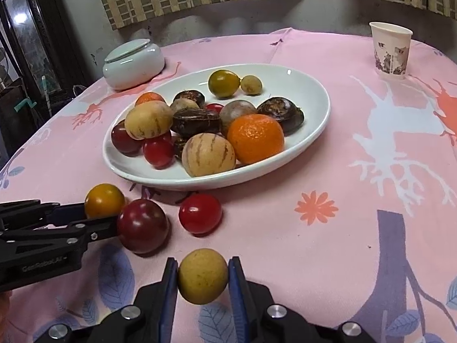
Q: Across the image, toward the dull tan-yellow fruit located at x=202, y=269, which way does the plain white plate located at x=292, y=84 need to go? Left or right?
Options: right | left
A: left
Q: which direction does the red tomato located at x=199, y=212 need to be dragged to reach the cup, right or left?
Options: left | right
A: right
Q: Relative to where the cup is, is the dull tan-yellow fruit located at x=202, y=269 closer to the lens or farther from it?
Options: closer | farther
A: closer
Q: So to get the dull tan-yellow fruit located at x=202, y=269 to the pink cloth located at x=415, y=180, are we moving it closer to the camera or farther from the camera?
Options: farther | closer
A: farther
